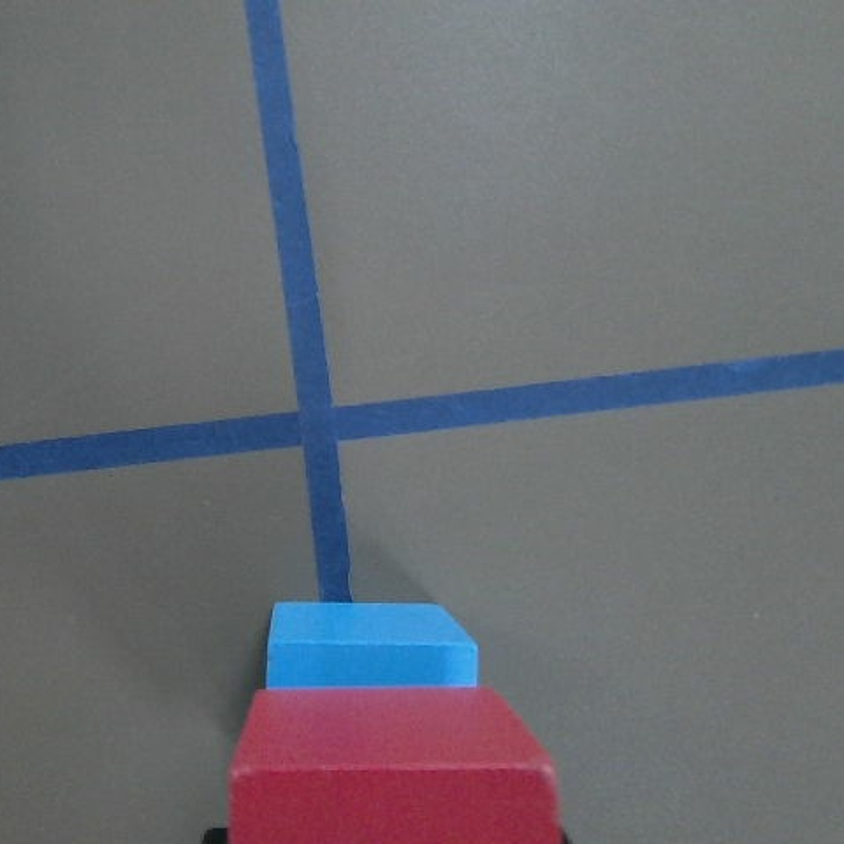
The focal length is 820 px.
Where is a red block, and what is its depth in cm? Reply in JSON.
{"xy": [392, 765], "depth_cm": 13.0}
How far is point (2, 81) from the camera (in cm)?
23.7
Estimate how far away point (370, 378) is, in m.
0.237
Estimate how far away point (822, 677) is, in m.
0.237
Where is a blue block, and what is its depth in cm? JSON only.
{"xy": [370, 646], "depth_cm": 18.3}
